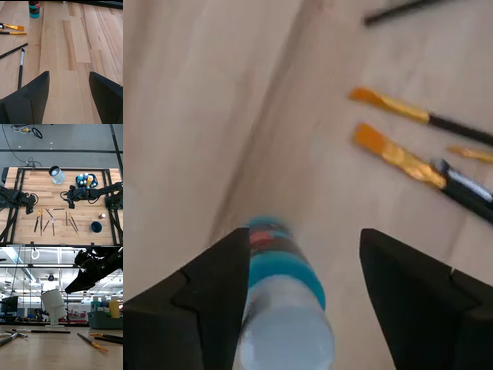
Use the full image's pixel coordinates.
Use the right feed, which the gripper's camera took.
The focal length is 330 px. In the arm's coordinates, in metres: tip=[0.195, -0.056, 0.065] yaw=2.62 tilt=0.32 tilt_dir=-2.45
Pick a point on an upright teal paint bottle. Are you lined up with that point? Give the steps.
Upright teal paint bottle: pixel (279, 298)
Going straight down, the gripper lands at: (279, 215)
Gap right in the picture ≈ -0.012 m
Gap up in the picture ≈ -0.010 m
Picture right, in the arm's axes = (cos(yaw), sin(yaw)) = (cos(2.62), sin(2.62)) = (-0.867, 0.498)
Picture up, in the arm's axes = (-sin(yaw), cos(yaw)) = (-0.498, -0.867)
Move = gap right × picture right + gap up × picture up = -0.012 × (-0.867, 0.498) + (-0.010) × (-0.498, -0.867) = (0.015, 0.003) m
Target = tip + move = (0.195, -0.056) + (0.015, 0.003) = (0.210, -0.053) m
Length of the move = √(0.015² + 0.003²) = 0.015 m
Lined up (within 0.02 m)? 0.015 < 0.02, so yes
